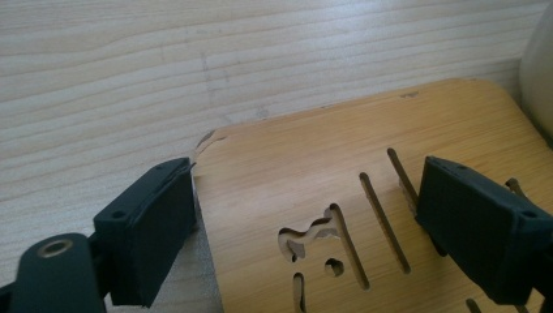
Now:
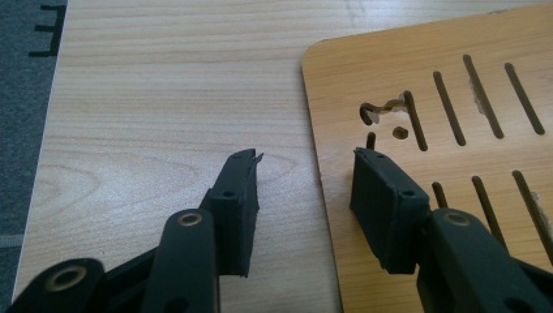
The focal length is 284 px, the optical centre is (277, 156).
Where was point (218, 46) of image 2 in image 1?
[23, 171]
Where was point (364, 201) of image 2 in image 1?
on the gripper
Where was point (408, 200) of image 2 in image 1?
on the gripper
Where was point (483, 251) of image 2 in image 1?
on the gripper
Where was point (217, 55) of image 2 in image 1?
[19, 185]
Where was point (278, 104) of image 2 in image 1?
hidden
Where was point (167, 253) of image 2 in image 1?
on the gripper
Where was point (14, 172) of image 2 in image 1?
out of view
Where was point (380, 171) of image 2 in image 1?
on the gripper
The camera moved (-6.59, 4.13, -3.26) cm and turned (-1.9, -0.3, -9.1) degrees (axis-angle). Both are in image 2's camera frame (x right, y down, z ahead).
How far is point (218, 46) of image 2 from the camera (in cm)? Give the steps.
Match in image 1: (23, 171)
Lens distortion: small
With the camera's turn undone = (23, 171) rotated by (1.9, 0.3, 9.1) degrees = (27, 121)
Disparity in x = 27 - 218 = -191 px
Pixels from centre = 27 - 277 = -250 px
Depth = (focal length · move right - pixels from centre · move ahead) / disparity = (284 · (-6.59) - (-250) · (-3.26)) / (-191) = (-1871.56 - 815) / (-191) = -2686.56 / (-191) = 14.1 cm
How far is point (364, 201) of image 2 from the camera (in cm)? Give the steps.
Match in image 1: it moves with the camera, so can't triangulate
Depth by eye ≈ 8.5 cm
